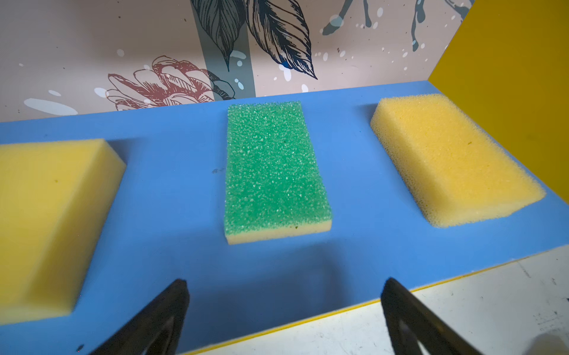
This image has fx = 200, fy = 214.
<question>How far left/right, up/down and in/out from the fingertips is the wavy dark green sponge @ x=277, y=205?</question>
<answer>2 mm to the left, 15 mm up, 43 mm forward.</answer>
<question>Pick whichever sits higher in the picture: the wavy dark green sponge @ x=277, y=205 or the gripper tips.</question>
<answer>The wavy dark green sponge @ x=277, y=205.</answer>
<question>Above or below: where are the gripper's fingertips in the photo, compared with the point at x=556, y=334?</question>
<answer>Above.</answer>
